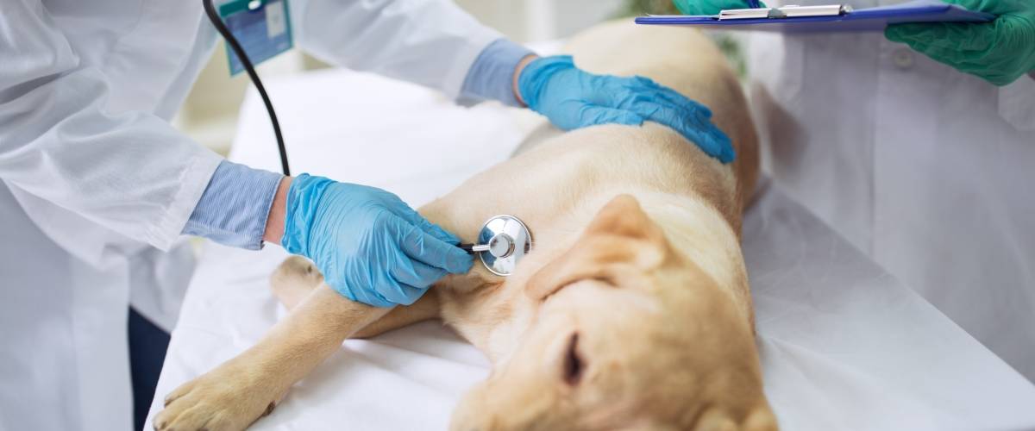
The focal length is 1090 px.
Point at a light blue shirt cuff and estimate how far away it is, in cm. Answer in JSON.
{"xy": [235, 206], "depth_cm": 86.9}
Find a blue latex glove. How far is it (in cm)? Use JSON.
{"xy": [615, 103], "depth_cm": 103.6}
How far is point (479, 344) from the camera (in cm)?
86.1
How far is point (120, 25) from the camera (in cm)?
94.5
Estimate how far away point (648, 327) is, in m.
0.70
